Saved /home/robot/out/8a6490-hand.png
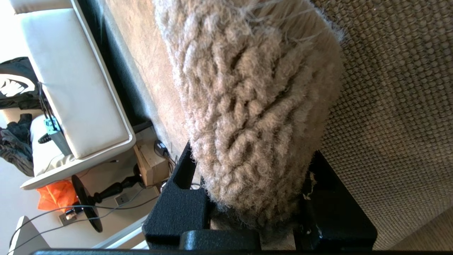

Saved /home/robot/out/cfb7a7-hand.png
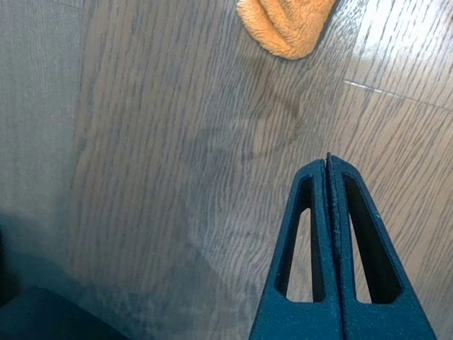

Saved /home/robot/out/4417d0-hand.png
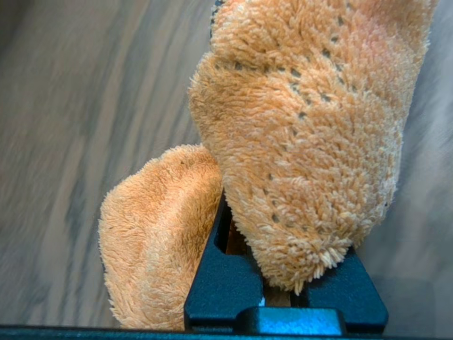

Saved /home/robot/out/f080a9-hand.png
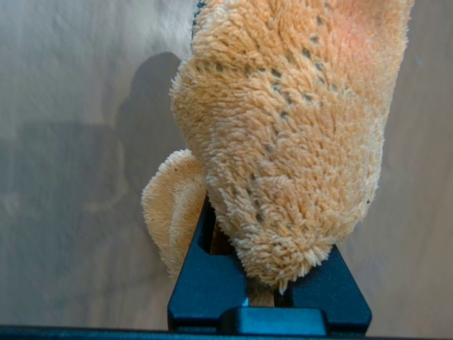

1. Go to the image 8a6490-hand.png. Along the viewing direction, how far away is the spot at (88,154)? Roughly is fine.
The spot at (88,154) appears at a camera distance of 78 centimetres.
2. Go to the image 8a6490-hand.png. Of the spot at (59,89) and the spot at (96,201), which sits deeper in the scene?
Between the spot at (59,89) and the spot at (96,201), the one lying at greater depth is the spot at (96,201).
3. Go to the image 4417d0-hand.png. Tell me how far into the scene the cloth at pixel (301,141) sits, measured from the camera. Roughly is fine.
The distance from the camera to the cloth at pixel (301,141) is 7 centimetres.
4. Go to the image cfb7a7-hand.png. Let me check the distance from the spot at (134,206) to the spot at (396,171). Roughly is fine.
A string stretched from the spot at (134,206) to the spot at (396,171) would measure 29 centimetres.
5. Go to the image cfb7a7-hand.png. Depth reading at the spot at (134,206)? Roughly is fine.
The spot at (134,206) is at a depth of 48 centimetres.
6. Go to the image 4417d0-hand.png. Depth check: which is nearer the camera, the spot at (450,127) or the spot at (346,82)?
From the camera's viewpoint, the closer of the spot at (450,127) and the spot at (346,82) is the spot at (346,82).
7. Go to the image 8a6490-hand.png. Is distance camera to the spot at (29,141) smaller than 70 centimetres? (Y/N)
N
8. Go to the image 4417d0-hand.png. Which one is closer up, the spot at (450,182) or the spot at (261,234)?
Between the spot at (450,182) and the spot at (261,234), the one more in the foreground is the spot at (261,234).
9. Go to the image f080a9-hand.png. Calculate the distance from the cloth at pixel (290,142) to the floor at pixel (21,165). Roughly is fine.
A straight line from the cloth at pixel (290,142) to the floor at pixel (21,165) would be 17 centimetres long.
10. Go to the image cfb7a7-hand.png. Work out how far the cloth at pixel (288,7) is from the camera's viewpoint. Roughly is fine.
The distance between the lens and the cloth at pixel (288,7) is 34 centimetres.
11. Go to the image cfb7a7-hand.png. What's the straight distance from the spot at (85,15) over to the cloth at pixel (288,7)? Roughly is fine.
Straight-line distance, the spot at (85,15) to the cloth at pixel (288,7): 20 centimetres.
